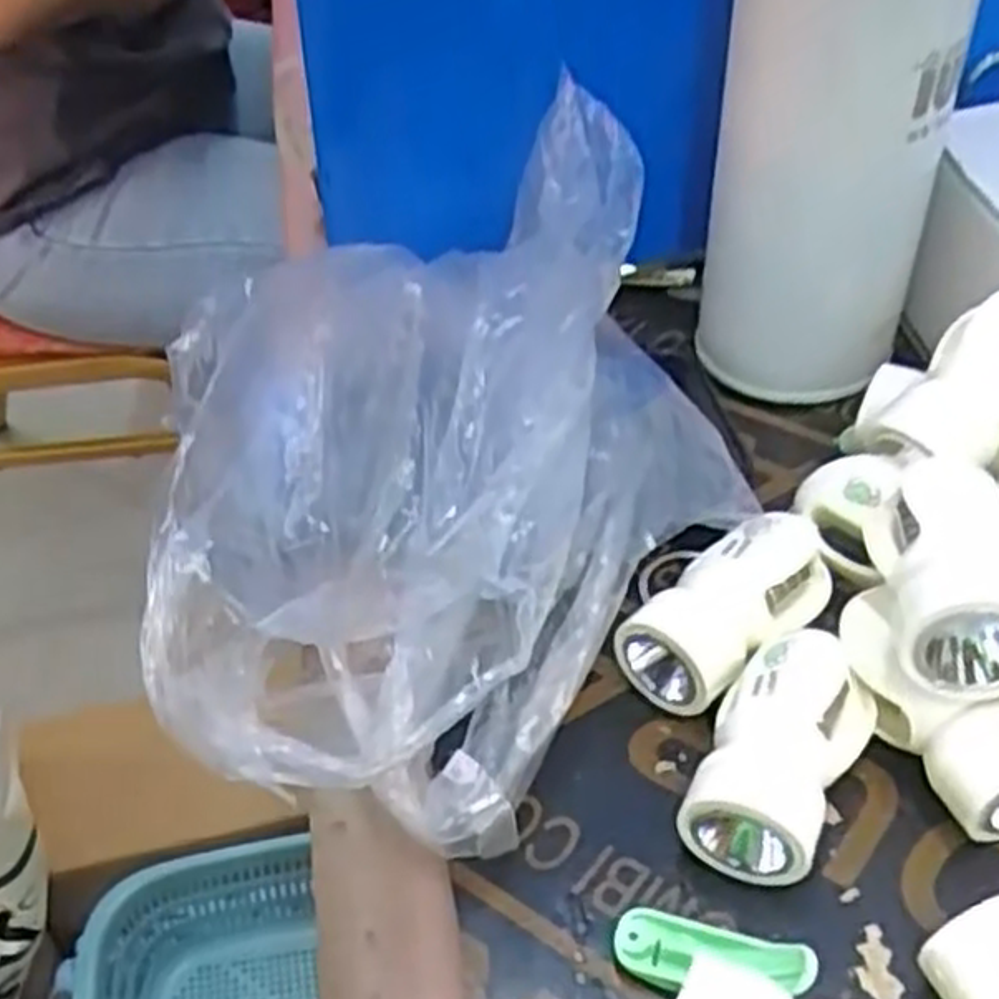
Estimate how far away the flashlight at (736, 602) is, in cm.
30.9
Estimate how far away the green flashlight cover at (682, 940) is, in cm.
25.4
